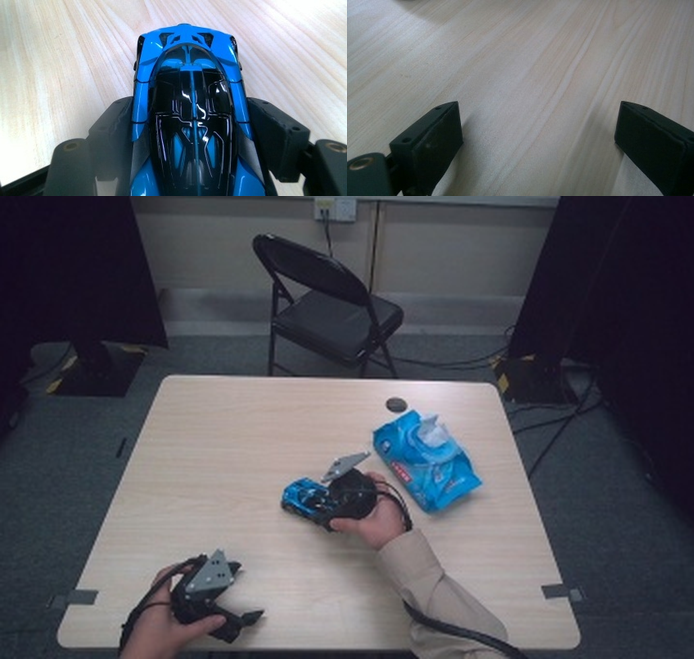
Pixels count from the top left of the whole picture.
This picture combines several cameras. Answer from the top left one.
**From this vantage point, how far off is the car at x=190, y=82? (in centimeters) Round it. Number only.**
8

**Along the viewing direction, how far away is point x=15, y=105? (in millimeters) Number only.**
133

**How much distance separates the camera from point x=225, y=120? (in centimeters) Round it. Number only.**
8

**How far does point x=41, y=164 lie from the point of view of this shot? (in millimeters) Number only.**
115

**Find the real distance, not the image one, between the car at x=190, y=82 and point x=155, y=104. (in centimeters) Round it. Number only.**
2

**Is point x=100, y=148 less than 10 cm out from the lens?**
yes

